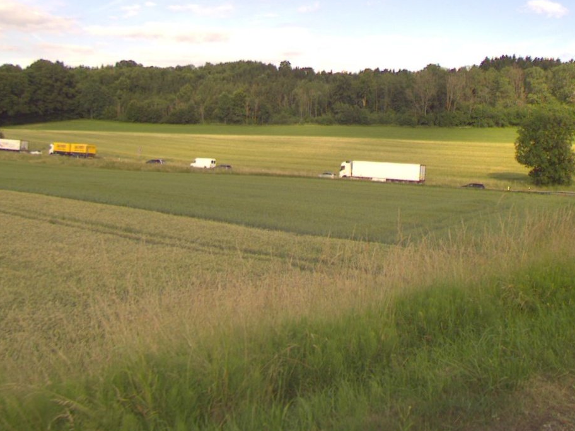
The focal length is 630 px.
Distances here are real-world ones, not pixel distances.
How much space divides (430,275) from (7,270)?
18.7 meters

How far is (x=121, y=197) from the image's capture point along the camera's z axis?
56944 millimetres

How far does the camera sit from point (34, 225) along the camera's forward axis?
39218 mm

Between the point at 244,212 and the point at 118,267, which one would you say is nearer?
the point at 118,267

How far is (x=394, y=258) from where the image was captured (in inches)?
1304

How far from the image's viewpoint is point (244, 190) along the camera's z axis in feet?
252

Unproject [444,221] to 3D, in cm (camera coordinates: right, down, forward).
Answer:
(1255, 42, 5042)

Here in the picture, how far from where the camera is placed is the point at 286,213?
50.4m

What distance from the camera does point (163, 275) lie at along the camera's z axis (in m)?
26.5

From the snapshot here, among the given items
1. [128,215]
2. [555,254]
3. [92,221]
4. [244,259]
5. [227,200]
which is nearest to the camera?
[555,254]

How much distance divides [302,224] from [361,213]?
34.5 feet

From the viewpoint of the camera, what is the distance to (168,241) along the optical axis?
36127mm

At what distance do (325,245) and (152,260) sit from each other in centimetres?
1027

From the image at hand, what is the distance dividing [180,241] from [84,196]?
25.5m

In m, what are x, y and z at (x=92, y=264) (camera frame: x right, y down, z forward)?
(-8.74, 2.08, 28.35)

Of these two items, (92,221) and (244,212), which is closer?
(92,221)

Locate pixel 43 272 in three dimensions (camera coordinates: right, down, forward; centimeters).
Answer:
(-1014, 226, 2630)

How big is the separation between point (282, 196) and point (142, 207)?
69.3ft

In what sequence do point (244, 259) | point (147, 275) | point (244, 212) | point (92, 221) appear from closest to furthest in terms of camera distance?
point (147, 275) < point (244, 259) < point (92, 221) < point (244, 212)

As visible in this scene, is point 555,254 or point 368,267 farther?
point 368,267

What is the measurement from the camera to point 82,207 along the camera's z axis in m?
48.4

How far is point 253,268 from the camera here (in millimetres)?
28810

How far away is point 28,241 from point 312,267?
1533 centimetres
